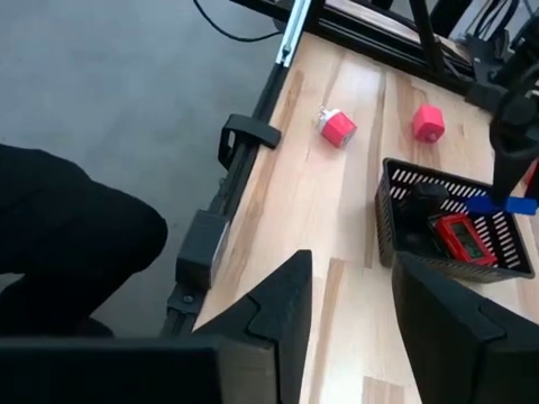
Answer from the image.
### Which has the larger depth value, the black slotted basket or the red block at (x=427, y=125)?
The red block, by depth.

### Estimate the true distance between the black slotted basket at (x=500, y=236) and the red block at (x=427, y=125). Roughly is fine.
roughly 7 inches

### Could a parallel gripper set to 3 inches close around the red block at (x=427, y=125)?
yes

